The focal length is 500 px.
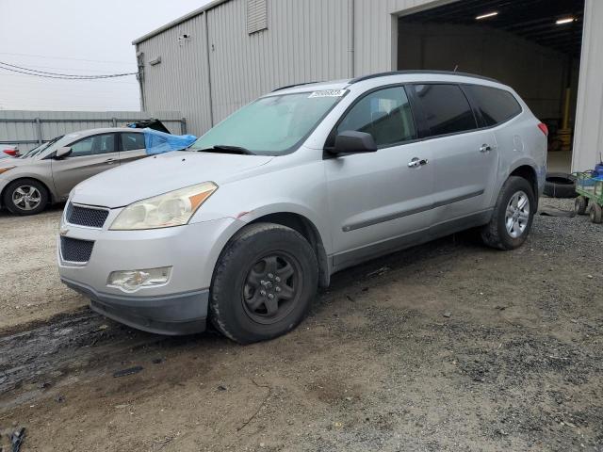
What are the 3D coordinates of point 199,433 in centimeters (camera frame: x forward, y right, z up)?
(250, -52, -105)

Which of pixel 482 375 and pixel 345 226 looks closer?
pixel 482 375

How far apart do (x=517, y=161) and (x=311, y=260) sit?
9.78 feet

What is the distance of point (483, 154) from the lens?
489 centimetres

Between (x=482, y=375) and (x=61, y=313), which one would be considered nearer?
(x=482, y=375)

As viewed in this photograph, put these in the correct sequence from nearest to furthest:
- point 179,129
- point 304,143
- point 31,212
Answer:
point 304,143 → point 31,212 → point 179,129

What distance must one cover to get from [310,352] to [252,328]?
16.4 inches

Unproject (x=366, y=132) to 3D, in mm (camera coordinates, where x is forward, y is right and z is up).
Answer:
(4074, 537, 769)

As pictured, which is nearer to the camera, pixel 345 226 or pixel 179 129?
pixel 345 226

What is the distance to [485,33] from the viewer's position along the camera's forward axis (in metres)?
22.5

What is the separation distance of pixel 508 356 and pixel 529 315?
2.54 feet

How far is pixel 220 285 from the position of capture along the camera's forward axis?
312 centimetres

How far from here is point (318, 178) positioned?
142 inches

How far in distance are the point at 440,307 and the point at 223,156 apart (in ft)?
6.90

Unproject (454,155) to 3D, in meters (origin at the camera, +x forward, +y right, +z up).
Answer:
(4.58, 1.41, 0.65)

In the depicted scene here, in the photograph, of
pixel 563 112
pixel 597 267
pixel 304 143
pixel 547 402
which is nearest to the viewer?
pixel 547 402

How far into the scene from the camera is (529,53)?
25.5 m

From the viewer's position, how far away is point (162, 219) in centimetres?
303

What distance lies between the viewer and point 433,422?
2.53 m

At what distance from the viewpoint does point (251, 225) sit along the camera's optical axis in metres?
3.33

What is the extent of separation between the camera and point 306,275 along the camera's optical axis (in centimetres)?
356

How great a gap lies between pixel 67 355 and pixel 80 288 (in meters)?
0.58

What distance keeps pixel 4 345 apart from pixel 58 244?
3.00 ft
